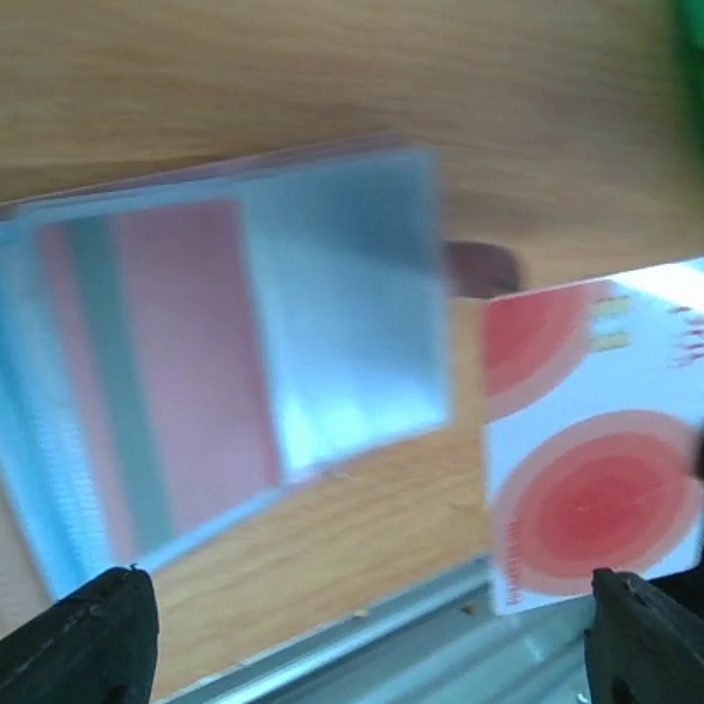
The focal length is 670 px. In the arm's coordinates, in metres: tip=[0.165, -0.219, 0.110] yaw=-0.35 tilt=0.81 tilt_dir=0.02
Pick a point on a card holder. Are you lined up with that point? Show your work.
Card holder: pixel (168, 375)
Going straight down, the gripper lands at: (103, 455)
Error right in the picture: about 0.018 m
Error up in the picture: about 0.017 m
Picture right, in the arm's axes = (cos(yaw), sin(yaw)) = (cos(-0.35), sin(-0.35)) = (0.939, -0.343)
Picture up, in the arm's axes = (-sin(yaw), cos(yaw)) = (0.343, 0.939)
Move = error right * picture right + error up * picture up = 0.018 * (0.939, -0.343) + 0.017 * (0.343, 0.939) = (0.023, 0.010) m
Target = tip + move = (0.165, -0.219) + (0.023, 0.010) = (0.188, -0.209) m
Length of the move = sqrt(0.023^2 + 0.010^2) = 0.025 m
Lined up (within 0.02 m)? 0.025 >= 0.02, so no
